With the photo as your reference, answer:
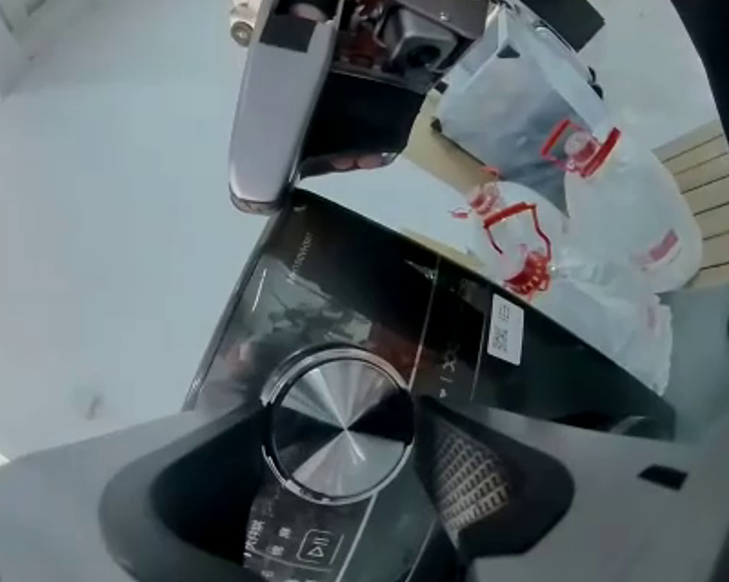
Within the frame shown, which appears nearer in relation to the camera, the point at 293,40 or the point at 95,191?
the point at 293,40

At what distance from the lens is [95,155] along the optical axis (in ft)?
2.088

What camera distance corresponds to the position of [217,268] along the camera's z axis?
2.613 ft

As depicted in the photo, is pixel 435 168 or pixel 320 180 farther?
pixel 435 168

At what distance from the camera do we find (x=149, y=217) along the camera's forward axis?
2.353ft

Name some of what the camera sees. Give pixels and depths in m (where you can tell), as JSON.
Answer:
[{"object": "white plastic bag", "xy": [575, 188]}, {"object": "silver dial", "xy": [339, 421], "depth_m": 0.106}]

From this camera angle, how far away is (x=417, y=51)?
114 millimetres

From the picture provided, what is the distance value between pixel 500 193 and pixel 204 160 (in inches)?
39.61

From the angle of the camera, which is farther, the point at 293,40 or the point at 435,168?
the point at 435,168

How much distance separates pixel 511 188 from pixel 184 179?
3.554 ft

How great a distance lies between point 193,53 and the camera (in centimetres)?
81.1

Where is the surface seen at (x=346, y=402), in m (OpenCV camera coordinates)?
(-0.007, 0.046, 0.108)

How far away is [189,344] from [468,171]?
1441 millimetres

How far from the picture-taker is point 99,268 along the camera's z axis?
0.636m

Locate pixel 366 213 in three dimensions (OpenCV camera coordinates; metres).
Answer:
(0.009, -0.300, 1.036)

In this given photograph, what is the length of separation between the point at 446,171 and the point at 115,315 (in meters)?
1.463

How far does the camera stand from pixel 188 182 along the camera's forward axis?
0.778 m

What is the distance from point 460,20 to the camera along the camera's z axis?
0.101 meters
